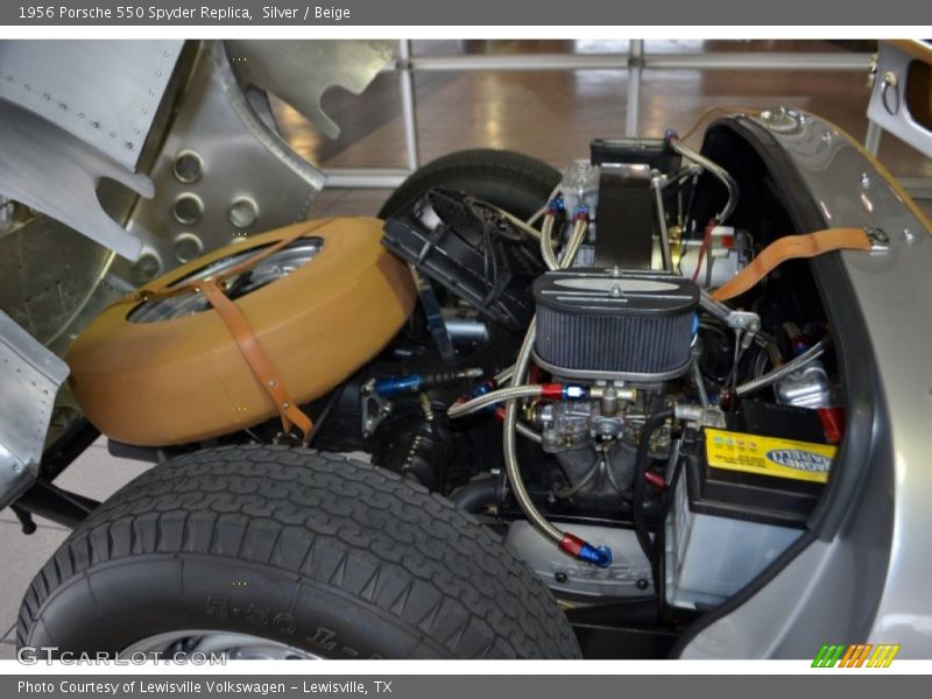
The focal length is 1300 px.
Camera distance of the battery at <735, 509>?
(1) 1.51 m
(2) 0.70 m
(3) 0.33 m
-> 1
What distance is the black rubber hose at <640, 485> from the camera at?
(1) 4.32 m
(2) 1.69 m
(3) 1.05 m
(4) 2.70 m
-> 2
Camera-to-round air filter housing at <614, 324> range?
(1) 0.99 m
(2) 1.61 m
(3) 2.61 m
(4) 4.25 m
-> 2
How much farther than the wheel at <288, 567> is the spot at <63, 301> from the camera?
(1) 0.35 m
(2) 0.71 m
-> 2
